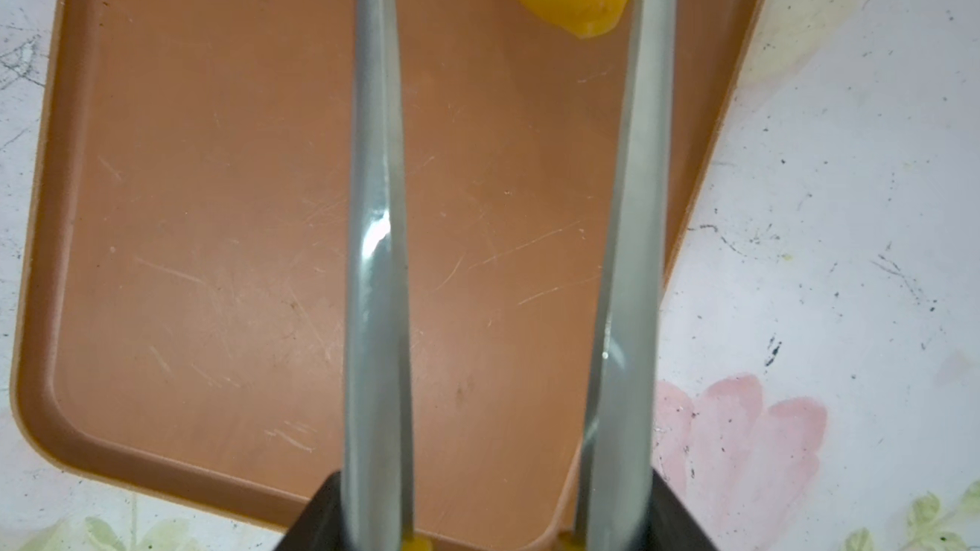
1. What is the remaining forward travel for the fingers to reach the brown tray at [176, 379], in m? Round it.
0.11
2. The brown tray at [176, 379] right of the gripper? (Y/N)
N.
